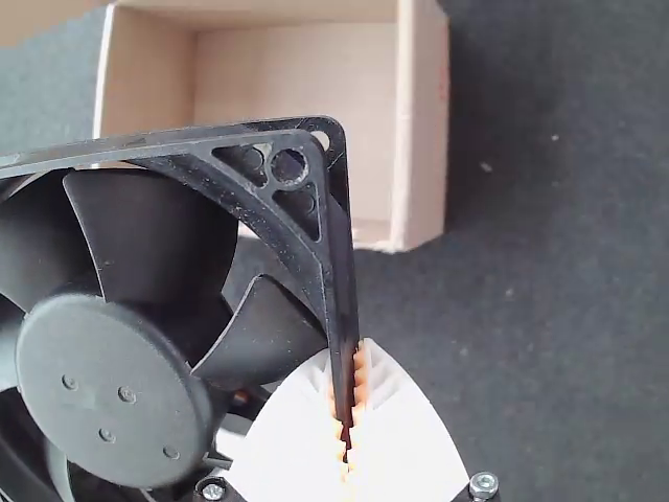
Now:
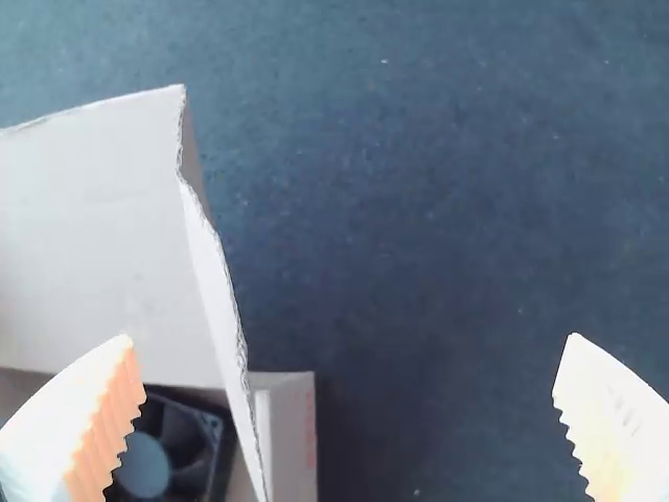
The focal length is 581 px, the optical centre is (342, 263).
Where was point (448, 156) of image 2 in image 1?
out of view
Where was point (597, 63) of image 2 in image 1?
out of view
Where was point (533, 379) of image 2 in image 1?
[658, 44]
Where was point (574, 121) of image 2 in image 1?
out of view
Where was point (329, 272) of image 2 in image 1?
out of view
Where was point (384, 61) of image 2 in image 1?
out of view
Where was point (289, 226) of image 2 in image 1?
out of view
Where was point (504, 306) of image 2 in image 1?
out of view
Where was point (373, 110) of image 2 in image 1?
out of view
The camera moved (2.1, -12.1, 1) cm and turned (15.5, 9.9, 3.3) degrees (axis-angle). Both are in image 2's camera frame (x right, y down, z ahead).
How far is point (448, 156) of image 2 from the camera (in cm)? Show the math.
Same point in image 1: out of view, so can't triangulate
Estimated depth ≈ 32.4 cm
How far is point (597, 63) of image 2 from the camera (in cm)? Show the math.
Same point in image 1: out of view, so can't triangulate
Estimated depth ≈ 31.5 cm
